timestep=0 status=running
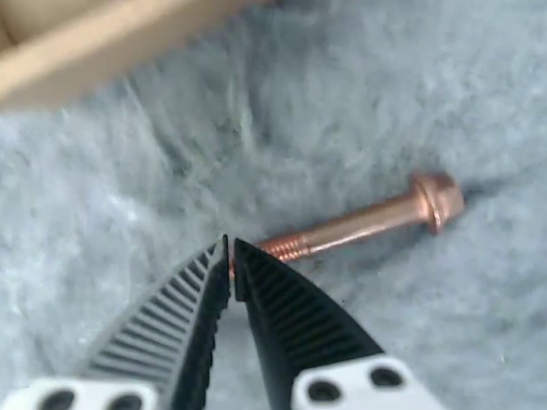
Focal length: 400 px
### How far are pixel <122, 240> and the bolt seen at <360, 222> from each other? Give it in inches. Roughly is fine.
3 in

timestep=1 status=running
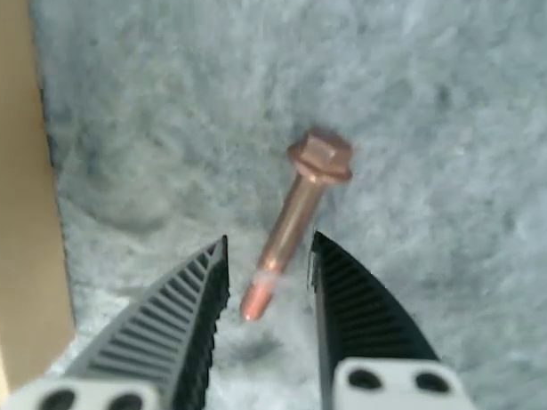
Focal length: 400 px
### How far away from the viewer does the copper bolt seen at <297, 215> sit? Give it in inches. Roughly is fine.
5 in

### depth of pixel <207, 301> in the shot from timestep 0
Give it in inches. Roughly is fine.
4 in

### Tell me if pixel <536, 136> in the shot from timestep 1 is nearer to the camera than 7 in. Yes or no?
yes

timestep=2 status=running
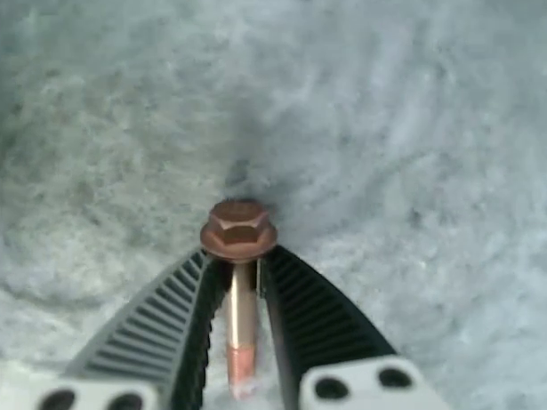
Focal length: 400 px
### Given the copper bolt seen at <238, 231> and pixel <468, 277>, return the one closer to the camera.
the copper bolt seen at <238, 231>

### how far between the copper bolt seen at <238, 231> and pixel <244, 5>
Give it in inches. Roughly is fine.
2 in

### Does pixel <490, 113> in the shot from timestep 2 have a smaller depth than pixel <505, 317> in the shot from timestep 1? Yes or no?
yes

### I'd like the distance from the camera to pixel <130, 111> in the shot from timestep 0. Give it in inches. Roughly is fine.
5 in

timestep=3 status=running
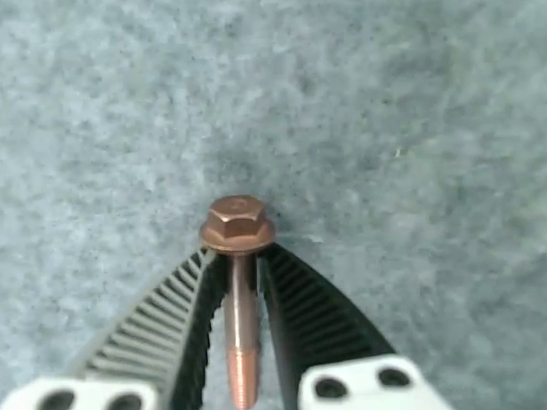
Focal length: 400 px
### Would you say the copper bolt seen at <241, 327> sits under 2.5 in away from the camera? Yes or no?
no

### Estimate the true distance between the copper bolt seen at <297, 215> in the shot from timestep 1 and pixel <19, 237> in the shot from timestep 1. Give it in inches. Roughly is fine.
4 in

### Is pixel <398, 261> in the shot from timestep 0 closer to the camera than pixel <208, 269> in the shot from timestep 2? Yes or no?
no

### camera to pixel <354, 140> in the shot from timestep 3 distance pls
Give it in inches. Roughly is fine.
5 in

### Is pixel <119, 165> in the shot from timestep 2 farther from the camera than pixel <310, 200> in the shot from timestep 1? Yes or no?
no

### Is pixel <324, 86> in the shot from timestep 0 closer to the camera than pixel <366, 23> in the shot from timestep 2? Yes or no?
no

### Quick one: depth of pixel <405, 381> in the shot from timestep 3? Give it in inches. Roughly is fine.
3 in

